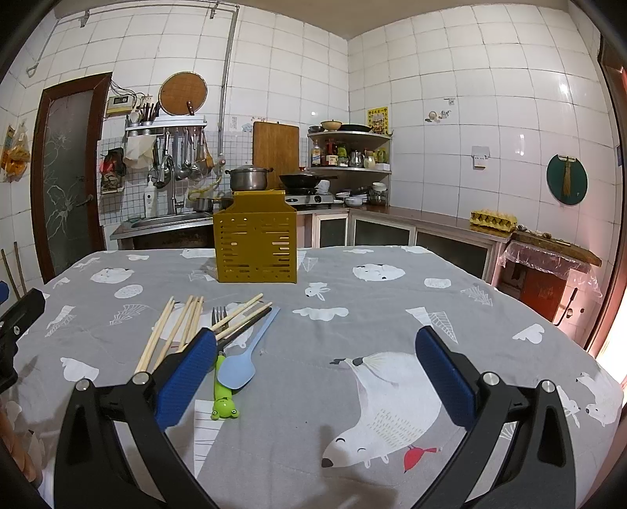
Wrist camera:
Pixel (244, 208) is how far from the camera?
about 47.2 cm
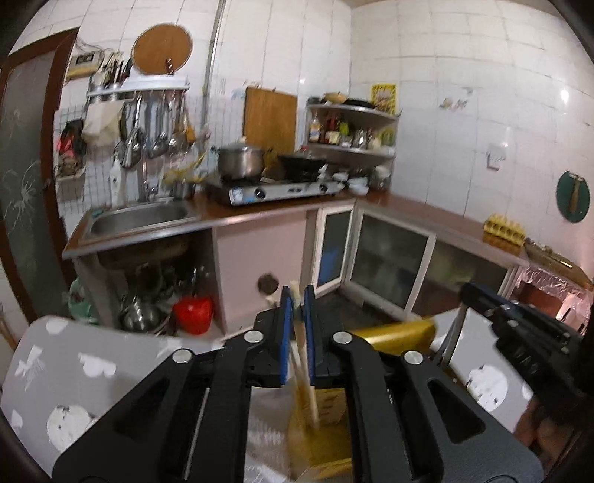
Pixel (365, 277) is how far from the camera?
about 150.7 cm
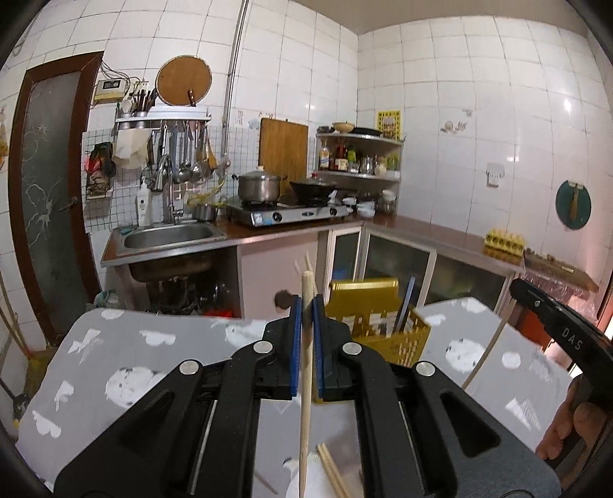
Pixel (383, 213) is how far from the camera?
about 196.7 cm
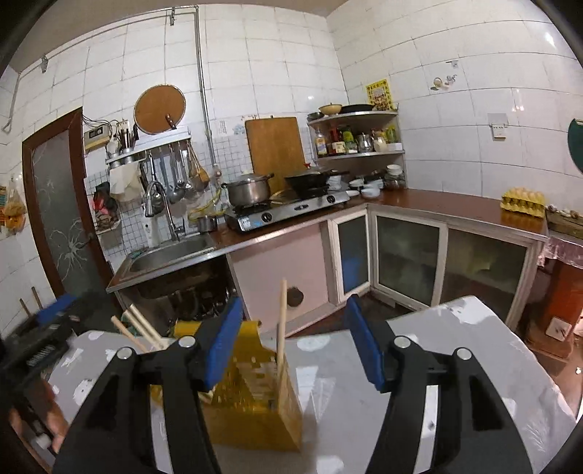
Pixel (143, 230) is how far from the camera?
about 126.1 cm
